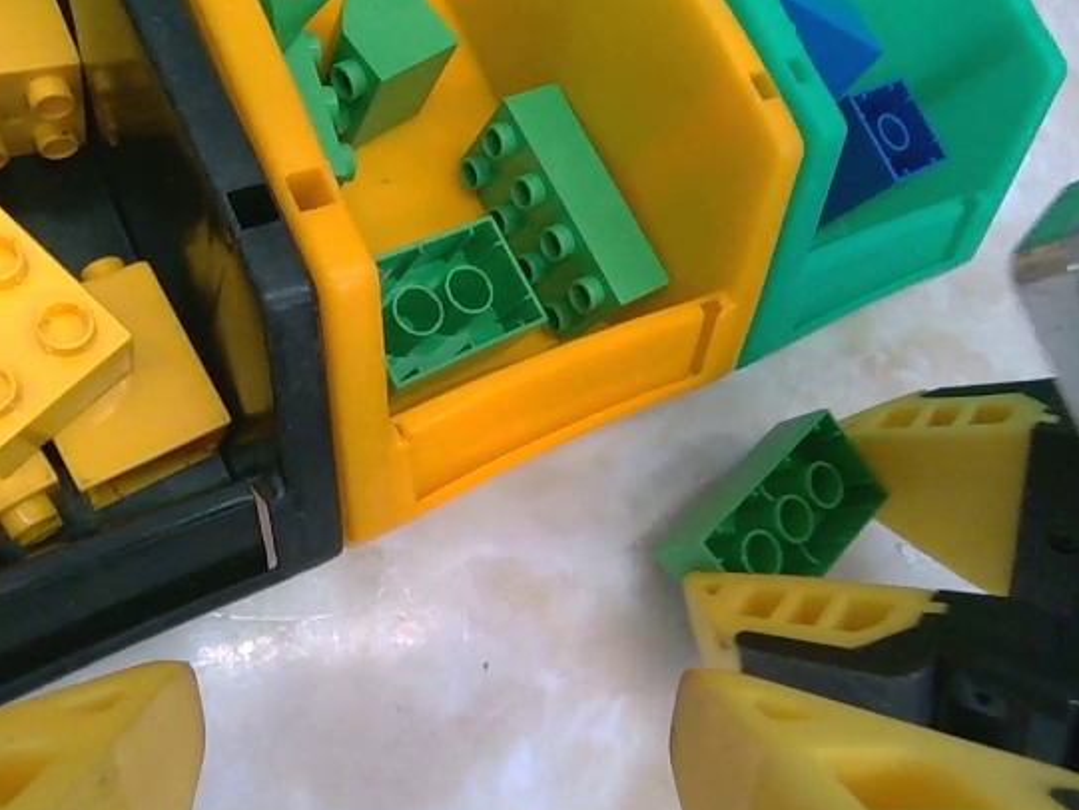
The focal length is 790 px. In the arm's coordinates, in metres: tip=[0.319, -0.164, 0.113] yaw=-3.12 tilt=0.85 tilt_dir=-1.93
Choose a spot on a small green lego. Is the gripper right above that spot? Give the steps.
Small green lego: at (393, 52)
Going straight down, the gripper lands at: (270, 689)
Gap right in the image ≈ 0.013 m
Gap up in the image ≈ 0.155 m
Image right, in the arm's axes = (cos(yaw), sin(yaw)) = (cos(-3.12), sin(-3.12)) = (-1.000, -0.022)
Image up, in the arm's axes = (-sin(yaw), cos(yaw)) = (0.022, -1.000)
Move = gap right × image right + gap up × image up = 0.013 × (-1.000, -0.022) + 0.155 × (0.022, -1.000) = (-0.010, -0.155) m
Target = tip + move = (0.319, -0.164) + (-0.010, -0.155) = (0.309, -0.319) m
Length of the move = √((-0.010)² + (-0.155)²) = 0.155 m
Lined up (within 0.02 m)? 0.155 ≥ 0.02, so no
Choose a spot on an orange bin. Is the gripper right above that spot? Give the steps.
Orange bin: at (615, 18)
Going straight down, the gripper lands at: (270, 689)
Gap right in the image ≈ 0.065 m
Gap up in the image ≈ 0.163 m
Image right, in the arm's axes = (cos(yaw), sin(yaw)) = (cos(-3.12), sin(-3.12)) = (-1.000, -0.022)
Image up, in the arm's axes = (-sin(yaw), cos(yaw)) = (0.022, -1.000)
Move = gap right × image right + gap up × image up = 0.065 × (-1.000, -0.022) + 0.163 × (0.022, -1.000) = (-0.061, -0.164) m
Target = tip + move = (0.319, -0.164) + (-0.061, -0.164) = (0.258, -0.328) m
Length of the move = √((-0.061)² + (-0.164)²) = 0.175 m
Lined up (within 0.02 m)? 0.175 ≥ 0.02, so no
